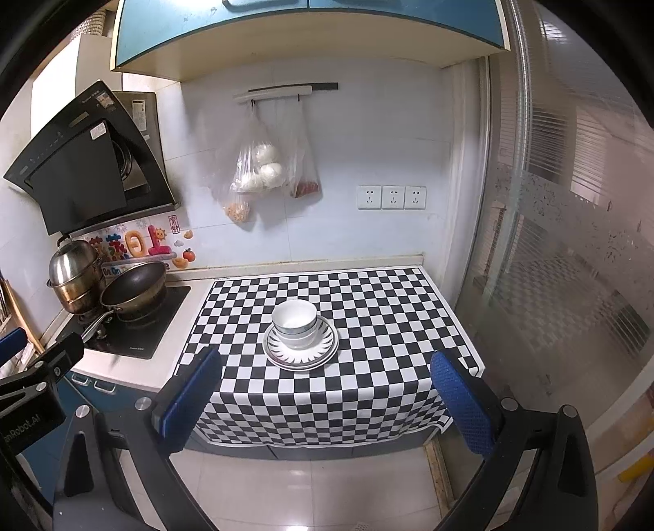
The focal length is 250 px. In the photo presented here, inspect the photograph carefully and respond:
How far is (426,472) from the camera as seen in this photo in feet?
3.186

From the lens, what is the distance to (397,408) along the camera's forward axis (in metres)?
0.676

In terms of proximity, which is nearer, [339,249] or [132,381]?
[132,381]

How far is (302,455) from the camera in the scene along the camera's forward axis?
1.024 meters

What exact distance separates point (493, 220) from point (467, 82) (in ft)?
1.598

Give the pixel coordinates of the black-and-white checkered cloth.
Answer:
(388, 327)

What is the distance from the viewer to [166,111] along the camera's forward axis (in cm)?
67.4

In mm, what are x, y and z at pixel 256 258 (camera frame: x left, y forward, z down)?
(306, 1070, -87)

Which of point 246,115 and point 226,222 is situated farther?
point 226,222

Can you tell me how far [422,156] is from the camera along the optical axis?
2.762 ft

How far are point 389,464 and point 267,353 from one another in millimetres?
994

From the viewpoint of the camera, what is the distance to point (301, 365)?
65.1 centimetres

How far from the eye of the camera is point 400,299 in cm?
92.7

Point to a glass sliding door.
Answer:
(552, 245)

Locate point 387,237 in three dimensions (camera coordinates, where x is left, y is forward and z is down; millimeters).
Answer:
(-255, 1033, -172)

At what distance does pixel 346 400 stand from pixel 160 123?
1181mm

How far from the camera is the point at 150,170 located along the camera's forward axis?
0.685m

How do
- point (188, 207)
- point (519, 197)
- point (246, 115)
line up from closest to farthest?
point (519, 197)
point (246, 115)
point (188, 207)

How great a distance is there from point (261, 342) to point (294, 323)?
16.2 centimetres
